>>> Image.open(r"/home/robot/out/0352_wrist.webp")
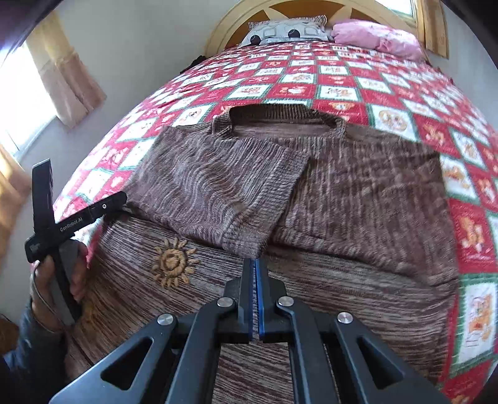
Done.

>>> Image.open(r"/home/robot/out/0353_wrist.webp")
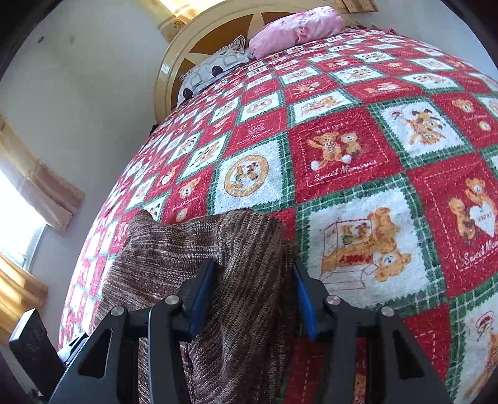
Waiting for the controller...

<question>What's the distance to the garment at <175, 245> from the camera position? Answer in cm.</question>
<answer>13.3 centimeters.</answer>
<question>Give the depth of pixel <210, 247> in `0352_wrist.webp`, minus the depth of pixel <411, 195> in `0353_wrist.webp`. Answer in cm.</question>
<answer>7.8 centimeters.</answer>
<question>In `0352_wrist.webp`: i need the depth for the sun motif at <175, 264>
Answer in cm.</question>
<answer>16.9 centimeters.</answer>
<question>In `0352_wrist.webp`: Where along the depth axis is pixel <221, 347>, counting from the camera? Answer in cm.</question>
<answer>11.6 centimeters.</answer>
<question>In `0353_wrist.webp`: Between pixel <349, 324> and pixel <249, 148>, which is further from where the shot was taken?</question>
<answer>Pixel <249, 148>.</answer>
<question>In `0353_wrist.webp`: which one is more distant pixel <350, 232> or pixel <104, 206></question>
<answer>Pixel <104, 206>.</answer>
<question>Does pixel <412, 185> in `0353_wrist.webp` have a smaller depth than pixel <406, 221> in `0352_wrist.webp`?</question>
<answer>Yes.</answer>
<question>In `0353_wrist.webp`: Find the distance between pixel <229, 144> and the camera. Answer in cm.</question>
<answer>26.3 centimeters.</answer>
